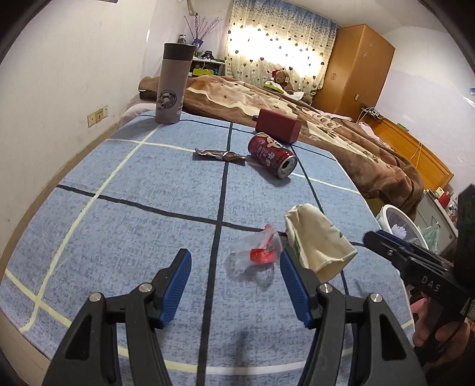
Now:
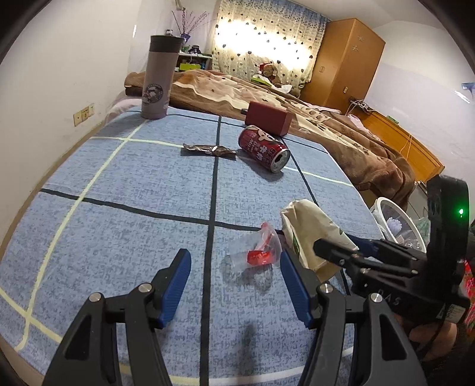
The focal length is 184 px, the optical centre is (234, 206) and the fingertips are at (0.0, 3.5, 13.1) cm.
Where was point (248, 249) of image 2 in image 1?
[251, 248]
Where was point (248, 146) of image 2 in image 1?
[257, 153]
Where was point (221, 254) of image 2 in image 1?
[227, 251]
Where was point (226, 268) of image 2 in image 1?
[231, 265]
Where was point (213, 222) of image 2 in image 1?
[220, 223]
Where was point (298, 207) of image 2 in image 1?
[301, 211]
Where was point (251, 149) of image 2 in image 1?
[260, 156]
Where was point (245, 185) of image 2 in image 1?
[253, 189]
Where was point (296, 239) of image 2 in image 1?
[297, 241]
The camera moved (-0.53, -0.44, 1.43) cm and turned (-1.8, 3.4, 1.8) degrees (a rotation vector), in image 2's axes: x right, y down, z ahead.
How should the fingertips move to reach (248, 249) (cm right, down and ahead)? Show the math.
Same point in image 1: (251, 248)
Lens distortion: small
Corrected for the turn = (251, 248) rotated by (1.8, -3.4, -1.8) degrees = (241, 241)
Parallax in y = 241 - 249 = -8 px, too small to triangulate
Estimated depth: about 18.3 cm
Right of the camera = (x - centre x) * depth / focal length = (248 - 234) * 18.3 / 184 = 1.4 cm
Down from the camera = (y - centre y) * depth / focal length = (249 - 206) * 18.3 / 184 = 4.3 cm
From the fingertips = (right, down, depth) - fingertips = (1.4, 4.3, 18.3) - (0.0, 3.5, 13.1) = (1.4, 0.8, 5.2) cm
Between the fingers? no
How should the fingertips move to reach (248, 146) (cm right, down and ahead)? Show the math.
Same point in image 1: (257, 153)
Lens distortion: small
Corrected for the turn = (257, 153) rotated by (1.8, -3.4, -1.8) degrees = (244, 146)
Parallax in x = 244 - 248 = -4 px, too small to triangulate
Estimated depth: about 30.4 cm
Right of the camera: about 2.3 cm
Down from the camera: about -10.2 cm
From the fingertips = (right, down, depth) - fingertips = (2.3, -10.2, 30.4) - (0.0, 3.5, 13.1) = (2.3, -13.7, 17.3) cm
Between the fingers? no
